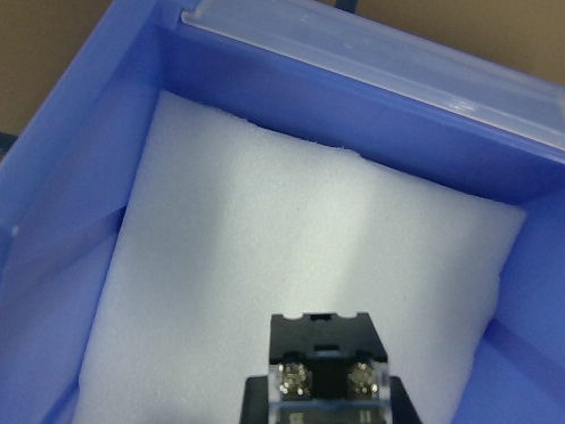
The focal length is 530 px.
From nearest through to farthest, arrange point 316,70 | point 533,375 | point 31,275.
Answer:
point 31,275 < point 316,70 < point 533,375

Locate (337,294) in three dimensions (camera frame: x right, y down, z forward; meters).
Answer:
(0.025, 0.038, 0.241)

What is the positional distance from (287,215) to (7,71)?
0.147m

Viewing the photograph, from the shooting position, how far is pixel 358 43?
0.197 metres

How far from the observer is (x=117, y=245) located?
0.230 meters

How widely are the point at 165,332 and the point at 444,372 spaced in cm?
13.1

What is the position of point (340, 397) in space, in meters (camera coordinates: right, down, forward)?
(0.013, 0.043, 0.122)

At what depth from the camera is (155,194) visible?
0.228m

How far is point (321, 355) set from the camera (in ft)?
0.415

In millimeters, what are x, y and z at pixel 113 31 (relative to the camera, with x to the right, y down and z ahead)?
(-53, -57, 167)

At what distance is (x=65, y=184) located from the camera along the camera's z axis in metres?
0.145

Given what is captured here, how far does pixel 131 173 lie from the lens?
0.718 ft

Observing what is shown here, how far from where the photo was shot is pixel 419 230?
239 mm

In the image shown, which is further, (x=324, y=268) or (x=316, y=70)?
(x=324, y=268)

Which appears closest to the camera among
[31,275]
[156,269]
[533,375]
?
[31,275]

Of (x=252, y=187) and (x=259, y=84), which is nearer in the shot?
(x=259, y=84)

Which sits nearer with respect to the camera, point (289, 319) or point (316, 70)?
point (289, 319)

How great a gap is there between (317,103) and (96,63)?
0.273 feet

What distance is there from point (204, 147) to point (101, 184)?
0.058 m

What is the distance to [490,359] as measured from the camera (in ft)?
0.779

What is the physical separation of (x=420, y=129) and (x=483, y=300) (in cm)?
9.1

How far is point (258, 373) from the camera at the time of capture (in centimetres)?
24.4

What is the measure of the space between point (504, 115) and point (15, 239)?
0.166 meters
